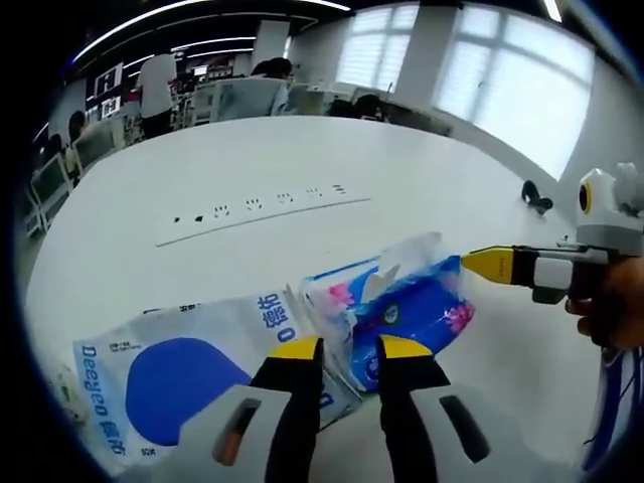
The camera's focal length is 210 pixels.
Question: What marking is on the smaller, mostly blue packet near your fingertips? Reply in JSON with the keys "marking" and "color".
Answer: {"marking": "flowers", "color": "pink"}

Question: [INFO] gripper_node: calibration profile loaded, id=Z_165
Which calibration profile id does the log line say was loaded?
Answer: The calibration profile id that was loaded is Z_165.

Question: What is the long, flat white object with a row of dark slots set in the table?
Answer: A power strip

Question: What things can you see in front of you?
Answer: I can see a white table with two blue-and-white packets and a power strip on it, a second gripper with yellow tips, and chairs, people and windows in the background.

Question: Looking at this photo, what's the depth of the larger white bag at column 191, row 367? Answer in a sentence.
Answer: The estimated depth of the larger white bag at column 191, row 367 from the camera is 9.7 centimeters.

